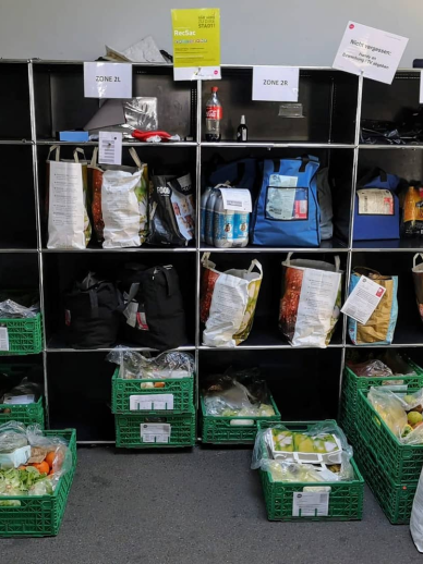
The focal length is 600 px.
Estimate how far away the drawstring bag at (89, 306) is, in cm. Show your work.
Opposite edges: (91, 272), (91, 348)
True size ≈ 34.9 cm
Size in the image = 348 - 272 = 76 px
Depth = focal length · true size / size in the image = 600 · 34.9 / 76 = 275.5 cm
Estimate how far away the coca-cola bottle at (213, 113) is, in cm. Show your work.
Opposite edges: (214, 86), (213, 141)
True size ≈ 25.6 cm
Size in the image = √((214 - 213)² + (141 - 86)²) = 55 px
Depth = focal length · true size / size in the image = 600 · 25.6 / 55 = 279.3 cm
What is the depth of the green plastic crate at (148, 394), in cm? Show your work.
Opposite edges: (111, 390), (194, 390)
True size ≈ 37.8 cm
Size in the image = 194 - 111 = 83 px
Depth = focal length · true size / size in the image = 600 · 37.8 / 83 = 273.3 cm
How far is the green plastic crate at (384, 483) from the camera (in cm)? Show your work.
Opposite edges: (354, 441), (407, 523)
True size ≈ 38.6 cm
Size in the image = √((407 - 354)² + (523 - 441)²) = 98 px
Depth = focal length · true size / size in the image = 600 · 38.6 / 98 = 236.3 cm
